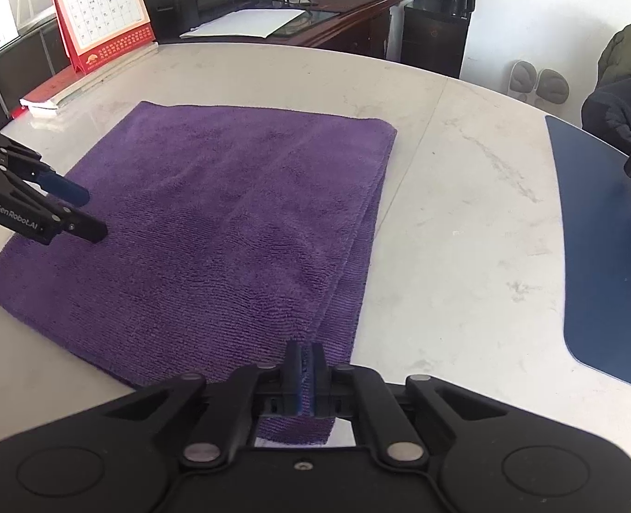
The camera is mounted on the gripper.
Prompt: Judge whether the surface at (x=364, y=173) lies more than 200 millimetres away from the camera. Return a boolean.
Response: True

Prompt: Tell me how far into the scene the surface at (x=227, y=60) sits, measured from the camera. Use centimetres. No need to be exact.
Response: Depth: 49 centimetres.

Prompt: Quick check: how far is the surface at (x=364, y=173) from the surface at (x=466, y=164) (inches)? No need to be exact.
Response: My estimate is 4 inches.

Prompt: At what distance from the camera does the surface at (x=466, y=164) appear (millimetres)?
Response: About 305 millimetres.

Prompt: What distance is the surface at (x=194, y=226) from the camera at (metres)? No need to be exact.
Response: 0.25 metres from the camera.

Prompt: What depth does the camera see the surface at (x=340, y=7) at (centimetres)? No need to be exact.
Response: It's roughly 87 centimetres from the lens.

